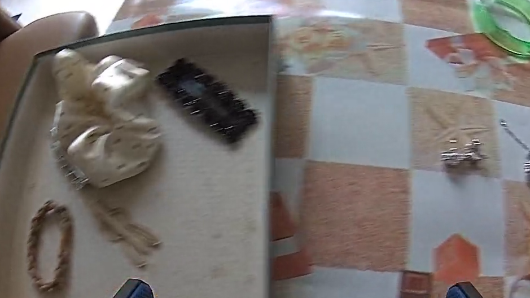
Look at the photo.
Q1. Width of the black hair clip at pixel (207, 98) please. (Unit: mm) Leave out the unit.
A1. 28

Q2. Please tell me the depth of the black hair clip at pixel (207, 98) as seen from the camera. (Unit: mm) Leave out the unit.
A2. 221

